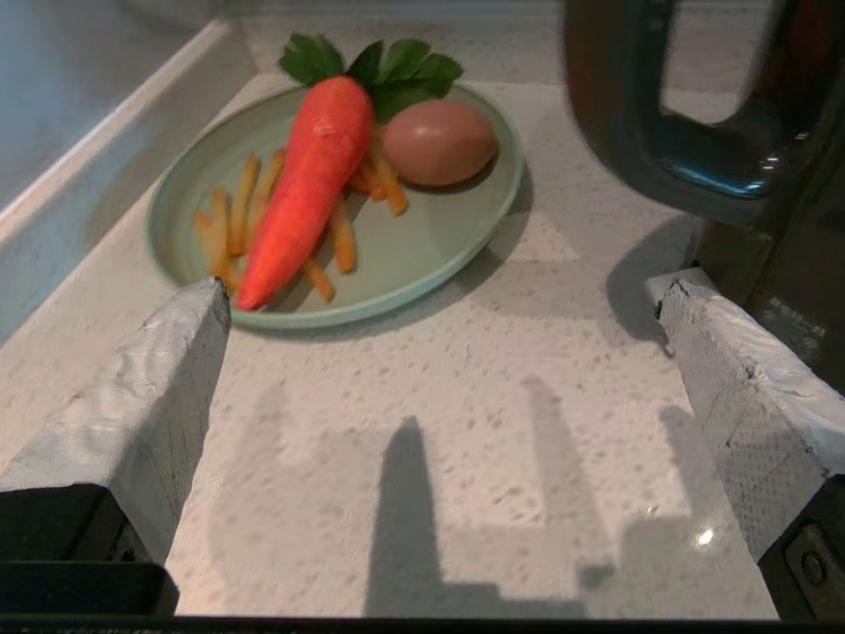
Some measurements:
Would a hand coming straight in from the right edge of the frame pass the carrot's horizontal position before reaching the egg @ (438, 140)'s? no
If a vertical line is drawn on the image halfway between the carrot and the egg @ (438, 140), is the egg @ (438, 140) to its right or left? right
